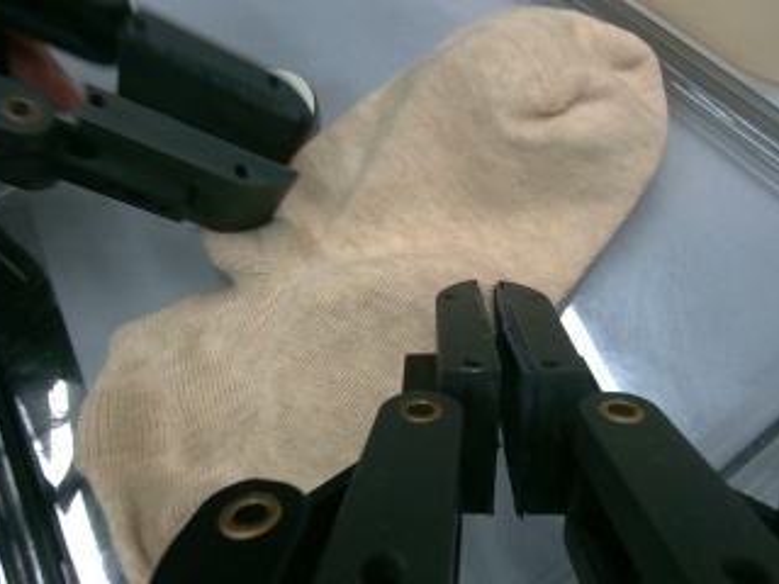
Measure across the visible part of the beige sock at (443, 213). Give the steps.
Physical size ≈ 13.3 cm
Edge pixels: (96, 490), (648, 50)
Size in the image = √((648 − 96)² + (490 − 50)²) = 706 px
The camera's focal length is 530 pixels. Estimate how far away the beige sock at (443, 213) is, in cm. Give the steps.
Distance from the camera = focal length × physical size / size in the image = 530 × 13.3 / 706 = 10.0 cm
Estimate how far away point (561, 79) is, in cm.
9.8
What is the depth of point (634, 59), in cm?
10.8
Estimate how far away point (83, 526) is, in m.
0.114
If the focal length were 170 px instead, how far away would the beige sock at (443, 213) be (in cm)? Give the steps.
Distance from the camera = focal length × physical size / size in the image = 170 × 13.3 / 706 = 3.2 cm
